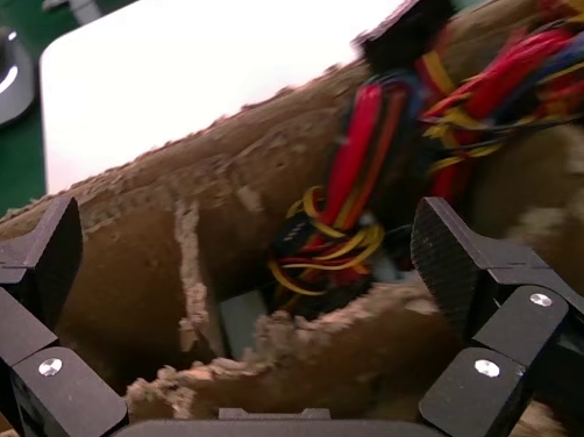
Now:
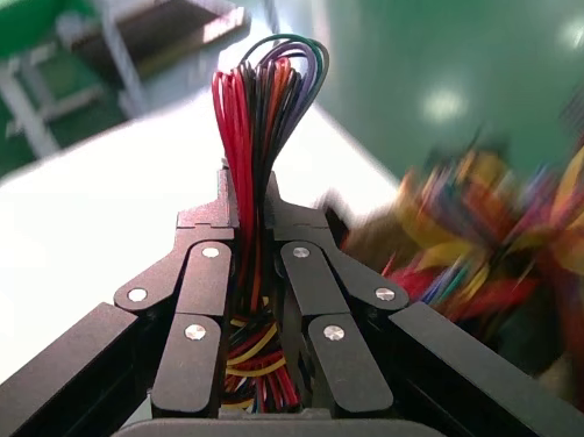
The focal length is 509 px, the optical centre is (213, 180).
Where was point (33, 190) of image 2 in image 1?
[87, 46]
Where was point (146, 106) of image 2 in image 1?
out of view
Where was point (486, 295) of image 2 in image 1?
out of view
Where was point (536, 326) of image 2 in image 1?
out of view
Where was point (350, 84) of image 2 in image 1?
out of view
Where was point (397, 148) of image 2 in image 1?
hidden
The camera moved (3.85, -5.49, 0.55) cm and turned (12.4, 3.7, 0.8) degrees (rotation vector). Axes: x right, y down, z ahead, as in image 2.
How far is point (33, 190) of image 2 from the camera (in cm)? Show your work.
Match in image 1: (87, 46)
Lens distortion: small
Without the rotation = (87, 46) rotated by (-12.4, -3.7, -0.8) degrees = (55, 160)
Disparity in y = 160 - 190 = -30 px
Pixels from centre = 160 - 180 = -20 px
Depth = (focal length * move down - pixels from centre * move ahead) / disparity = (509 * (-5.49) - (-20) * 0.55) / (-30) = (-2794.41 - (-11)) / (-30) = -2783.41 / (-30) = 92.8 cm
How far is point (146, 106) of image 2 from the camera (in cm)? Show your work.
Match in image 1: out of view, so can't triangulate
Depth ~ 156.2 cm
